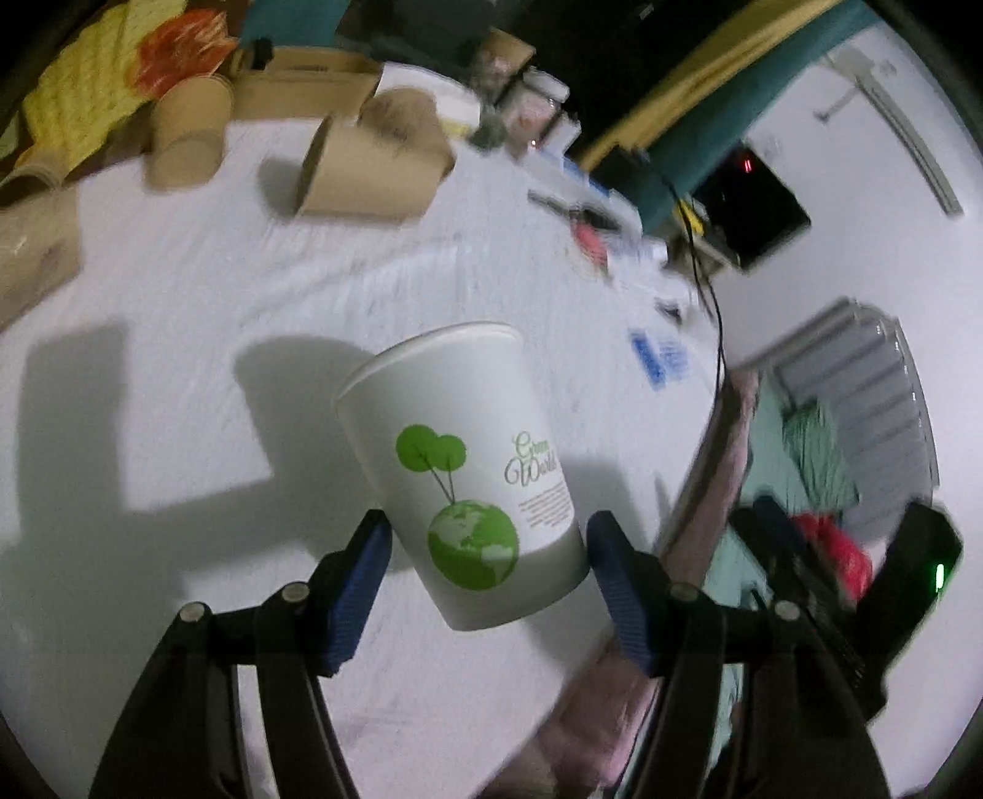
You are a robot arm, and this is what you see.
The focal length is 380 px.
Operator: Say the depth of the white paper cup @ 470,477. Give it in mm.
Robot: It's about 94 mm away.
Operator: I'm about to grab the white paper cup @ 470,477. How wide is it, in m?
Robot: That'd be about 0.053 m.
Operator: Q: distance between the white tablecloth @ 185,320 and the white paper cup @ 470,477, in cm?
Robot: About 17.1 cm.
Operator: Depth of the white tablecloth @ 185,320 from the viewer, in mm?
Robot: The camera is 142 mm from the white tablecloth @ 185,320.
